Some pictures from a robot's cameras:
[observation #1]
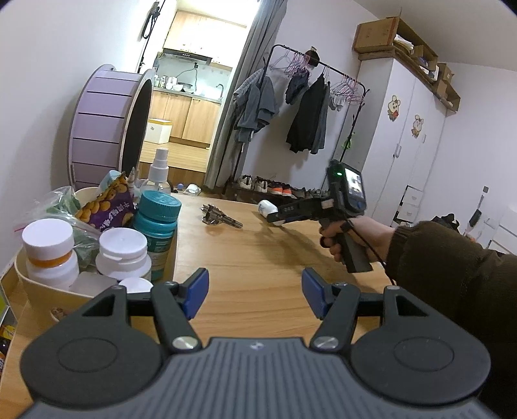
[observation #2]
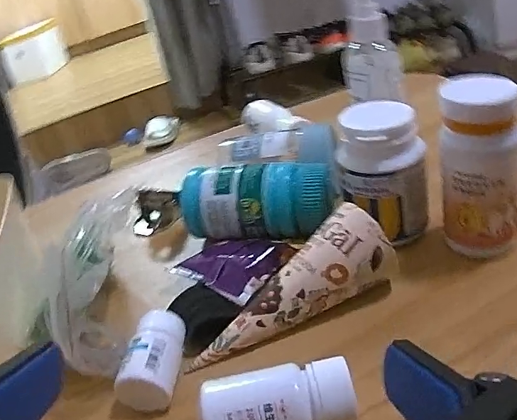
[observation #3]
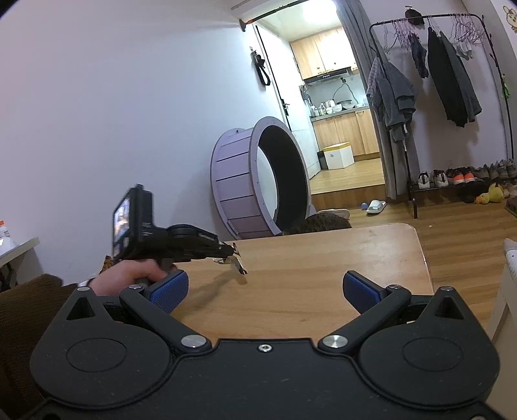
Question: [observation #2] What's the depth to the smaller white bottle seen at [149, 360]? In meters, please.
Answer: 0.23 m.

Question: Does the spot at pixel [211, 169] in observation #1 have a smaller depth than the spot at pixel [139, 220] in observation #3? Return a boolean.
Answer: False

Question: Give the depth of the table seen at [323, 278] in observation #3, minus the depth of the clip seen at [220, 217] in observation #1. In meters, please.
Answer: -0.09 m.

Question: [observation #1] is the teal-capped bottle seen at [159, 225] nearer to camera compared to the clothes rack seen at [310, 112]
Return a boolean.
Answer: True

